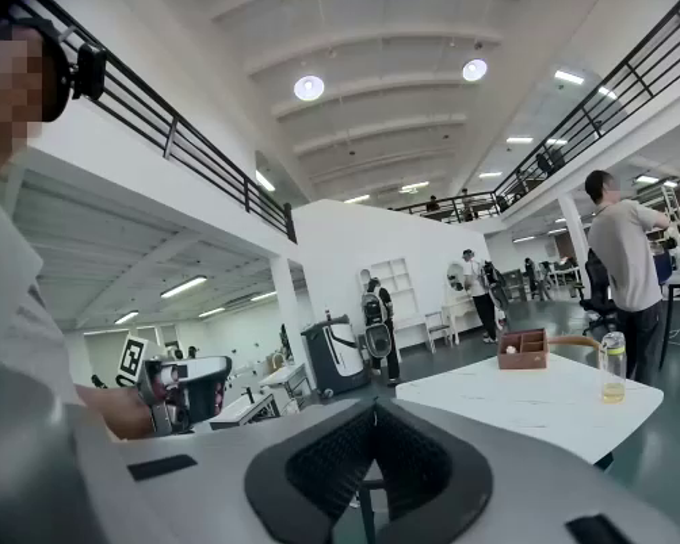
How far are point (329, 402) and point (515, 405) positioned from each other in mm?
2436

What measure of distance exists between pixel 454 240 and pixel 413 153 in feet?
14.222

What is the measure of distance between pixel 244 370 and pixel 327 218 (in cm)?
579.2

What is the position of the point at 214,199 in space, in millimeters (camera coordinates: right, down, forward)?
(-1364, -796, 2093)

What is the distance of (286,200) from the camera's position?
706.4 cm

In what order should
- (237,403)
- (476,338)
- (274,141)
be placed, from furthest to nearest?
(274,141), (476,338), (237,403)

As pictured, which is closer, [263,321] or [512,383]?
[512,383]

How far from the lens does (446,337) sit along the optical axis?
332.3 centimetres

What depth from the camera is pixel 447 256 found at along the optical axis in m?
3.672

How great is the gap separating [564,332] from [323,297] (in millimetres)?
4208

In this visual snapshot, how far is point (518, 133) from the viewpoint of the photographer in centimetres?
450.4

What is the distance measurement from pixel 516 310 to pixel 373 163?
6407 millimetres

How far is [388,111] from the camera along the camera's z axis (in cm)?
495.7

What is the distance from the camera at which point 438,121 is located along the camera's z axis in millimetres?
5013

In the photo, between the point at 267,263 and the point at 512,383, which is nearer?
the point at 512,383

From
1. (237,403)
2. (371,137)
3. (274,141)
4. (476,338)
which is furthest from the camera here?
(371,137)

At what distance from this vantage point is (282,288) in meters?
3.320

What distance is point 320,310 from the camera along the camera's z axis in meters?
4.033

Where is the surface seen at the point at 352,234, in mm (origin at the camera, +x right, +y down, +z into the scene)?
(245, -744, 4079)

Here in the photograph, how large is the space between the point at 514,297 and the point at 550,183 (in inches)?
159.97

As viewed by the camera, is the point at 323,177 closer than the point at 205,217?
No

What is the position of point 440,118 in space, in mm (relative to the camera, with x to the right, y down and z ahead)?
(2773, -4734, 4997)

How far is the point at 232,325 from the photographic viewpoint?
703.3cm
